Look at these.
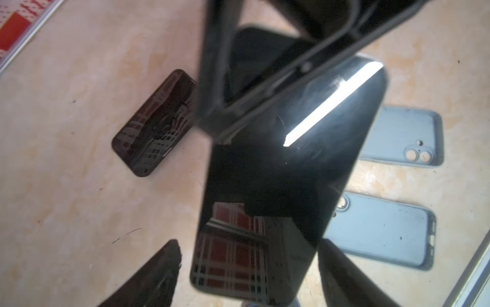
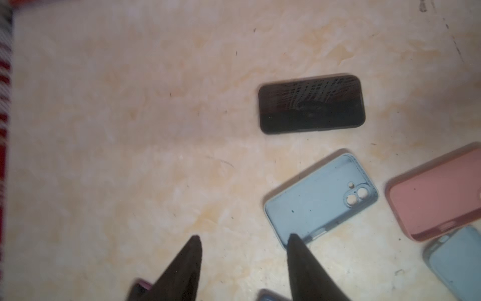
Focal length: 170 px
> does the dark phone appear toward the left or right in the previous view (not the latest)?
Left
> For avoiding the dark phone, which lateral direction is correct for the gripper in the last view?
Left
